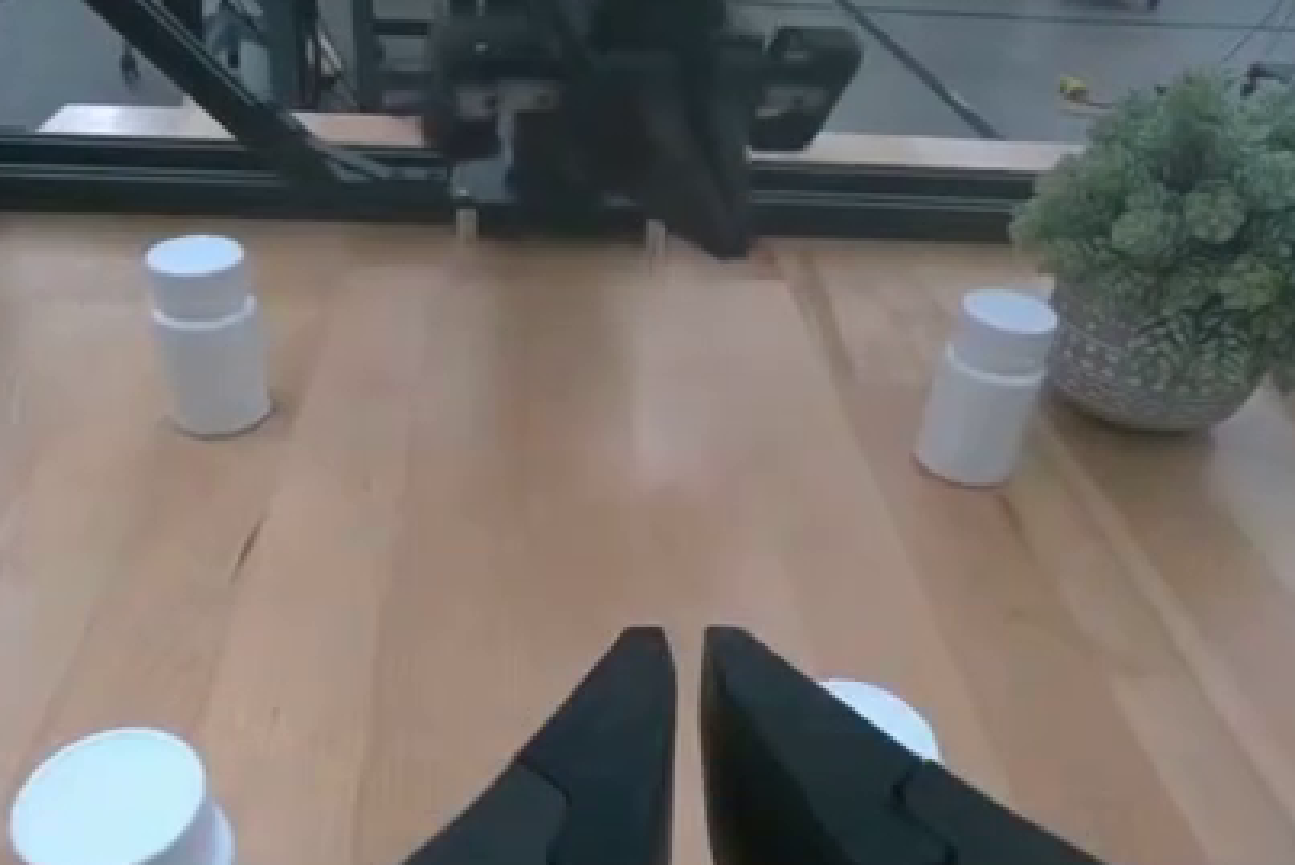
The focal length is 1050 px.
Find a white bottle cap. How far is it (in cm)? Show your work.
Pixel: (194, 262)
Edge pixels: (152, 284), (244, 272)
Size in the image = sqrt((244 - 152)^2 + (284 - 272)^2) = 93 px
Real size: about 3.3 cm
Distance from the camera = focal length * real size / size in the image = 1050 * 3.3 / 93 = 37.3 cm
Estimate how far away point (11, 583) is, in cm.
34.6
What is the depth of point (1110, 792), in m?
0.303
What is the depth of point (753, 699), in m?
0.087
